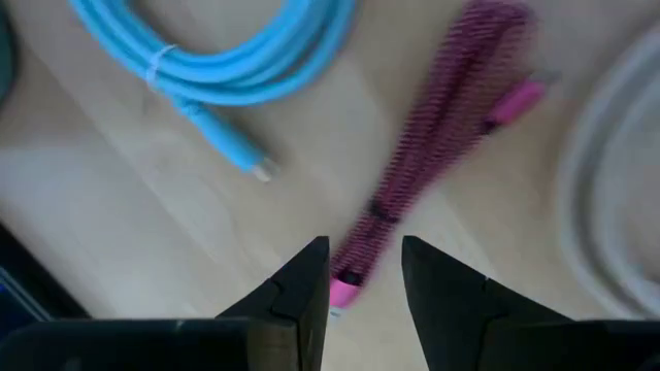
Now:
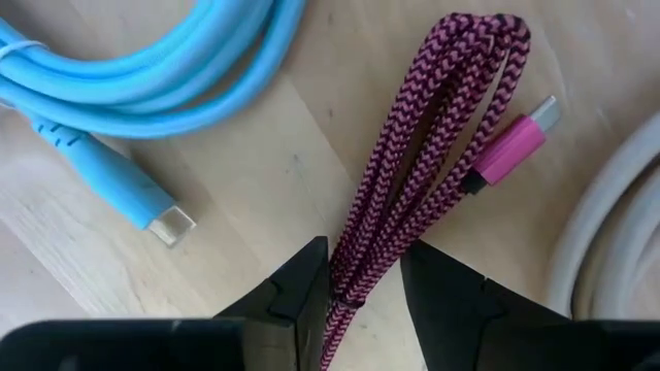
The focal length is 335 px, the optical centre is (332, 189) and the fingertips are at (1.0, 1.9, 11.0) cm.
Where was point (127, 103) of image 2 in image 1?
[231, 81]
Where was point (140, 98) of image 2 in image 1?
[244, 78]
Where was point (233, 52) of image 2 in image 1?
[305, 42]
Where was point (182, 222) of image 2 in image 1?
[271, 169]
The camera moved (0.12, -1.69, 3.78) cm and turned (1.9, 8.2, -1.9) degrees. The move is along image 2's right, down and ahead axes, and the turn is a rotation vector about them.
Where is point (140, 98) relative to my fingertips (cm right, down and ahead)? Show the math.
In image 1: (244, 78)
Lens distortion: small
With the camera's turn undone = (244, 78) rotated by (-1.9, -8.2, 1.9) degrees = (195, 81)
Shift in x = 195 - 140 = 55 px
Pixels from centre = 195 - 332 = -137 px
Depth = (focal length * move right - pixels from centre * move ahead) / shift = (335 * 0.12 - (-137) * 3.78) / 55 = (40.2 - (-517.86)) / 55 = 558.06 / 55 = 10.1 cm
Right of the camera = (x - centre x) * depth / focal length = (140 - 332) * 10.1 / 335 = -5.8 cm
Down from the camera = (y - centre y) * depth / focal length = (98 - 189) * 10.1 / 335 = -2.7 cm
Offset = (right, down, depth) - fingertips = (-5.8, -2.7, 10.1) - (1.0, 1.9, 11.0) = (-6.8, -4.6, -0.9) cm
If I closed now, would that point be between the fingertips? no
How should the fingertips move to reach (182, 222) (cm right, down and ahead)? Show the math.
In image 1: (271, 169)
Lens distortion: small
With the camera's turn undone = (271, 169) rotated by (-1.9, -8.2, 1.9) degrees = (220, 177)
Shift in y = 177 - 222 = -45 px
Pixels from centre = 177 - 189 = -12 px
Depth = (focal length * move down - pixels from centre * move ahead) / shift = (335 * (-1.69) - (-12) * 3.78) / (-45) = (-566.15 - (-45.36)) / (-45) = -520.79 / (-45) = 11.6 cm
Right of the camera = (x - centre x) * depth / focal length = (182 - 332) * 11.6 / 335 = -5.2 cm
Down from the camera = (y - centre y) * depth / focal length = (222 - 189) * 11.6 / 335 = 1.1 cm
Offset = (right, down, depth) - fingertips = (-5.2, 1.1, 11.6) - (1.0, 1.9, 11.0) = (-6.2, -0.8, 0.6) cm
If I closed now, would that point be between the fingertips? no
